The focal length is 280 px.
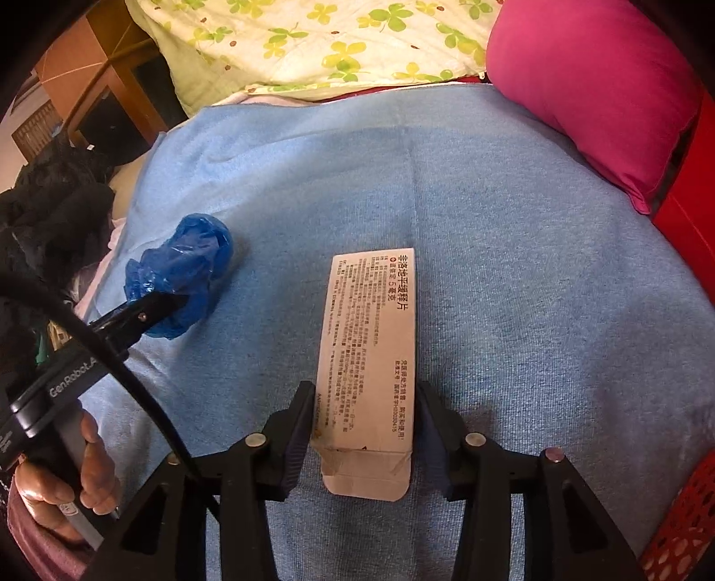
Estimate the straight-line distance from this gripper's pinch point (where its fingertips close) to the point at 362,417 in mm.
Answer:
29

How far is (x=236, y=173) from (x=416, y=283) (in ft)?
1.017

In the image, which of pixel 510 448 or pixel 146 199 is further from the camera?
pixel 146 199

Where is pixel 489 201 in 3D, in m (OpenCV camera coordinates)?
(0.088, -0.079, 0.165)

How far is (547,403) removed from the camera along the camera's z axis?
4.08 inches

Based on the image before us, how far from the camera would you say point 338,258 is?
146 mm

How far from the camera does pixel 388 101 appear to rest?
30.7 cm

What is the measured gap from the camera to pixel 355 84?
398 mm

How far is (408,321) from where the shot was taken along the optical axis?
117 mm

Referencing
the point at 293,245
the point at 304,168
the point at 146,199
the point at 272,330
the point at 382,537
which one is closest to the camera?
the point at 382,537

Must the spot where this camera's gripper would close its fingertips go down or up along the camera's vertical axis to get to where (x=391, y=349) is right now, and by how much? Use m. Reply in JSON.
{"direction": "up", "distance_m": 0.022}

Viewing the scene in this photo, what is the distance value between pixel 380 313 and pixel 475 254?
2.89 inches

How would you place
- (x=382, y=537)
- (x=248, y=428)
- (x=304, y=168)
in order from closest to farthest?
(x=382, y=537) → (x=248, y=428) → (x=304, y=168)

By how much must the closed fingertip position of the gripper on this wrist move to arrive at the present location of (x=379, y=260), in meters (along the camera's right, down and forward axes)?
(0.008, -0.064, 0.009)

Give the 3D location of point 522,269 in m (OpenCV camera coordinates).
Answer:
(0.091, -0.026, 0.136)

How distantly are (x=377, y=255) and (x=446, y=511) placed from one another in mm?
129

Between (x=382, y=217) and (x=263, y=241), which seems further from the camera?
(x=263, y=241)

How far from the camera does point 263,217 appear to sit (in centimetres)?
22.3

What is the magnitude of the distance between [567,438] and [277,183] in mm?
307

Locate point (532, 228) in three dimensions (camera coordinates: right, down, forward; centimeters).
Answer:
(11.0, -5.6, 14.7)

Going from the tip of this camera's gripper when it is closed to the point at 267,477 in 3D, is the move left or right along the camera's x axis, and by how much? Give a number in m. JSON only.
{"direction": "left", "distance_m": 0.027}

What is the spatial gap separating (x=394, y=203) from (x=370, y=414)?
0.145m

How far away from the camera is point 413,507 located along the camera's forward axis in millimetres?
98

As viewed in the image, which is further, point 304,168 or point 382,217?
point 304,168

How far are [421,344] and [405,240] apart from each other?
0.069m

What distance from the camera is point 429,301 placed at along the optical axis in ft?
0.466

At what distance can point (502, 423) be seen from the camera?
4.17 inches
